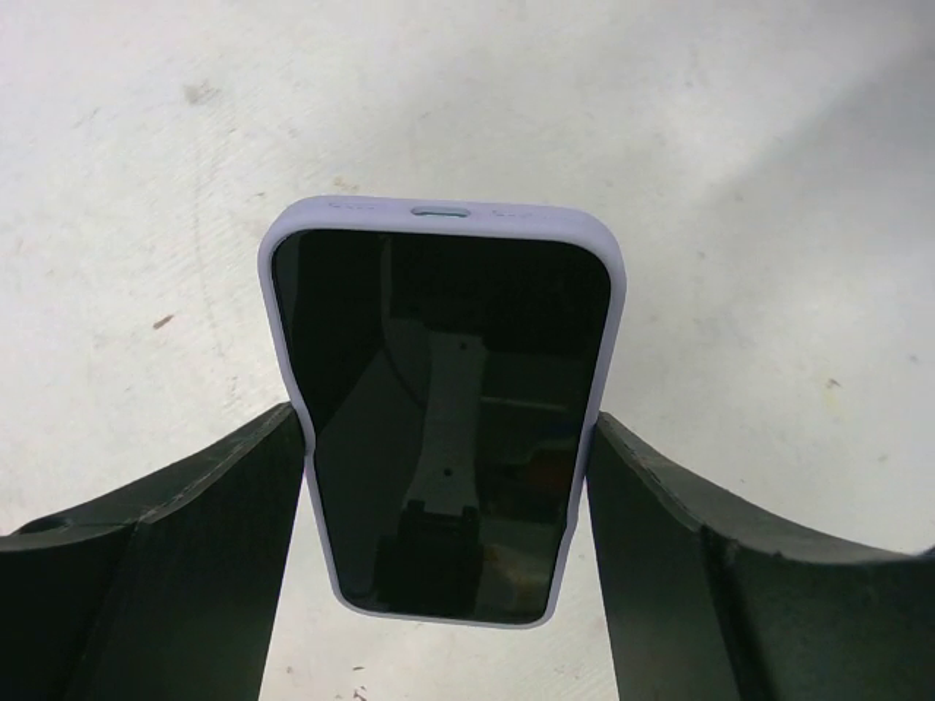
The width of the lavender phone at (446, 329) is 7 cm.
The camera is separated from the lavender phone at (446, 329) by 13 cm.
